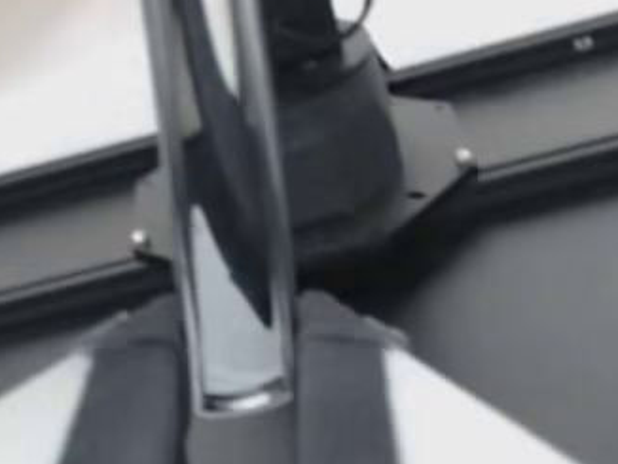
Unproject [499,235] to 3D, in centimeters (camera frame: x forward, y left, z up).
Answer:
(68.0, -10.5, -0.2)

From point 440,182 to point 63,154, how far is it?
337 mm

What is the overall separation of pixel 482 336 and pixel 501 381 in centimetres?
4.0

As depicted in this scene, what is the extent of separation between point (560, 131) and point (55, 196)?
0.350m

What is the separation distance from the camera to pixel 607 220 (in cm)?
66.9

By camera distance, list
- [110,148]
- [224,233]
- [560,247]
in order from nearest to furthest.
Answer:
[224,233] < [560,247] < [110,148]

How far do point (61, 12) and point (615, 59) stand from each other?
1.322ft

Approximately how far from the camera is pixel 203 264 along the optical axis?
121 millimetres

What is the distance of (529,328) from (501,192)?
0.465ft

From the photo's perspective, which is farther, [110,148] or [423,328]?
[110,148]

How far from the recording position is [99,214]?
817 millimetres

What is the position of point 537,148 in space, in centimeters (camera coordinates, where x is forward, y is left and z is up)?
(75.8, -13.9, 5.0)

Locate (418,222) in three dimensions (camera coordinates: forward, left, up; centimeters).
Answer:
(68.6, -6.1, 0.5)

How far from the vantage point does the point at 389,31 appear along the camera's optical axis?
3.174ft

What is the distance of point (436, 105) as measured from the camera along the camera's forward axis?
79.8cm

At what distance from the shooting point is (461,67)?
0.868m

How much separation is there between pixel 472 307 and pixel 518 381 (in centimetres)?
7.0

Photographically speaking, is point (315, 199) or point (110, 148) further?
point (110, 148)

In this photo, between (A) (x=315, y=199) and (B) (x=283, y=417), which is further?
(A) (x=315, y=199)

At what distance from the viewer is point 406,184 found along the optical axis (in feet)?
2.332

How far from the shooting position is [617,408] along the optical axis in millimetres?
527

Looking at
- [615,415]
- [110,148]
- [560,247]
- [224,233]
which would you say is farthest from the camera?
[110,148]

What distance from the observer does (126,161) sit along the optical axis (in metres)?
0.867
